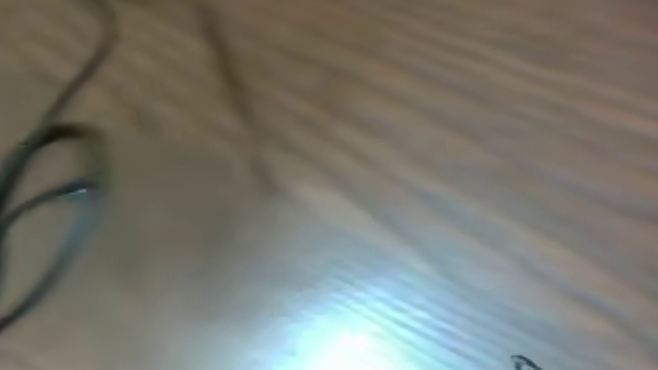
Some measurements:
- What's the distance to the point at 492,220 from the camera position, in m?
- 0.247m
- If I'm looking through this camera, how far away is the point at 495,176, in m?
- 0.245m
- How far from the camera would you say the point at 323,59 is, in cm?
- 27.2cm
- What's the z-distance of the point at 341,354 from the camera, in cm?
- 27.5cm
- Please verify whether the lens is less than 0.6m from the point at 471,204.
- Yes
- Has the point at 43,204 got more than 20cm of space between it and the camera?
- Yes
